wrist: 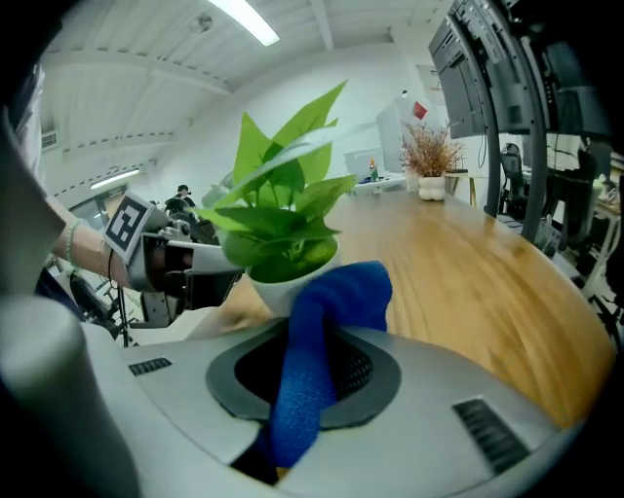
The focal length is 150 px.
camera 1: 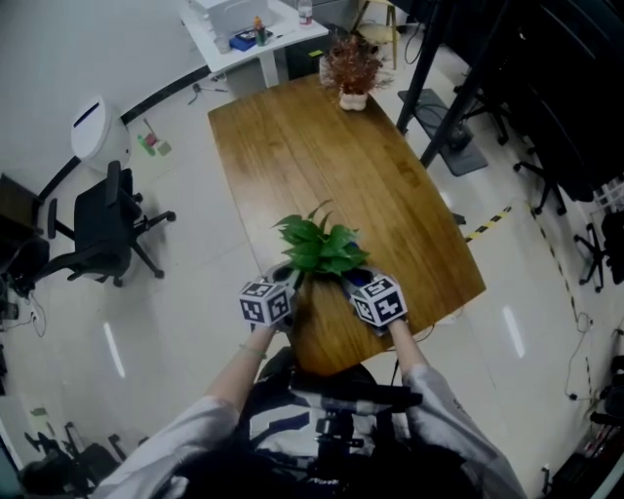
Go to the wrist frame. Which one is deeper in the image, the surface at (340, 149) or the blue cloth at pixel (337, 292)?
the surface at (340, 149)
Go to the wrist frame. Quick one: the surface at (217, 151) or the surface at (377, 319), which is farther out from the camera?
the surface at (217, 151)
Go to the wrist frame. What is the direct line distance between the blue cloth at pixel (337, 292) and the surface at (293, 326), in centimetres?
3 centimeters
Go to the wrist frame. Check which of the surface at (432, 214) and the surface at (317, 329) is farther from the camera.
the surface at (432, 214)
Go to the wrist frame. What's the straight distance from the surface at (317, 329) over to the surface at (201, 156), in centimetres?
332 centimeters
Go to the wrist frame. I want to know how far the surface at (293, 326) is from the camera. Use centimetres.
7 centimeters
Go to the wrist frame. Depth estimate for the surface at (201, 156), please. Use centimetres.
207 centimeters
